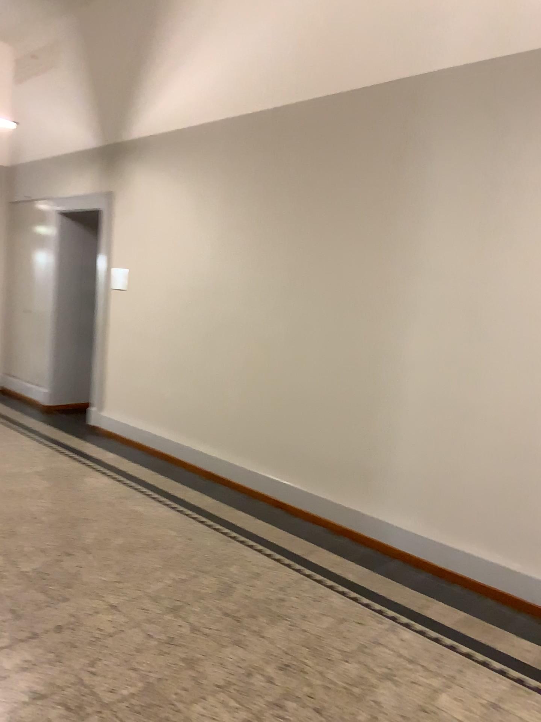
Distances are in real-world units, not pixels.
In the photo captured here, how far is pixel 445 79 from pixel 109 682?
3.64 m

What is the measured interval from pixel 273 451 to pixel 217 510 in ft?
2.18

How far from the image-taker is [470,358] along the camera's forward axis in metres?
3.51

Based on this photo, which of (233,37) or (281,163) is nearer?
(281,163)

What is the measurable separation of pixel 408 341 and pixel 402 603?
5.09 feet

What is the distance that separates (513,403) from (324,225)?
5.99ft

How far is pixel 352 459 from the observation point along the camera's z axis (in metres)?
4.14

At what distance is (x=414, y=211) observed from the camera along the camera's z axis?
12.4 feet

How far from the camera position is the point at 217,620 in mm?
2887

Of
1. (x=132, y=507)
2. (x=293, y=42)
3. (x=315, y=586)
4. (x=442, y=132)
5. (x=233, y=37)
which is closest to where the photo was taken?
(x=315, y=586)

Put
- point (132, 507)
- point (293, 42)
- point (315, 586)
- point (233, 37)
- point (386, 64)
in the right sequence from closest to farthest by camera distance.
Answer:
point (315, 586)
point (386, 64)
point (132, 507)
point (293, 42)
point (233, 37)

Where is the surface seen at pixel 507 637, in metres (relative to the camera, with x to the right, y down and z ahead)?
(1.16, 1.39, 2.93)

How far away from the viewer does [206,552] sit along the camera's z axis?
11.8 feet

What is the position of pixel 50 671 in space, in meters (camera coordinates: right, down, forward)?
(-0.89, 1.29, 2.43)

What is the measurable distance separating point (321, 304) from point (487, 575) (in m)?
2.06

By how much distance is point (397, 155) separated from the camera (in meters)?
3.87

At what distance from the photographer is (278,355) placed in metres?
4.66

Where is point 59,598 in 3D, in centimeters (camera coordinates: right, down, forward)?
(-104, 122, 298)

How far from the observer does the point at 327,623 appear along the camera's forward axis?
2.94 metres

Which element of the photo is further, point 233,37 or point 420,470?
point 233,37

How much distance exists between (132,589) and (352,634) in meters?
1.14

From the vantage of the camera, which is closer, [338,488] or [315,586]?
[315,586]

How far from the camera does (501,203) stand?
3.37 m
